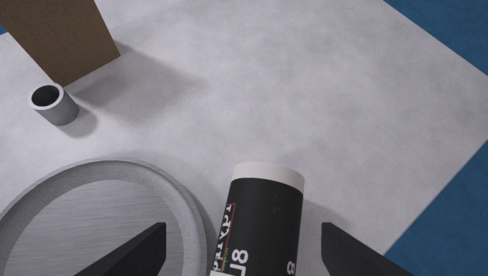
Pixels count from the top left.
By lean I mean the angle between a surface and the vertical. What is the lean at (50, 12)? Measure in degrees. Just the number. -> 0
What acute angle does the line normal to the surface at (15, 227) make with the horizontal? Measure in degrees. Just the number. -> 67
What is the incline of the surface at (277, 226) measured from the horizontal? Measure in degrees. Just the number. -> 17
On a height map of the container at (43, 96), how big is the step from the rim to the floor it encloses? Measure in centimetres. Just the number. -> 3
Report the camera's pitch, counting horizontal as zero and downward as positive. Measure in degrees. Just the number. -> 64
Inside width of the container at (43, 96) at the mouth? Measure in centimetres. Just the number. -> 3
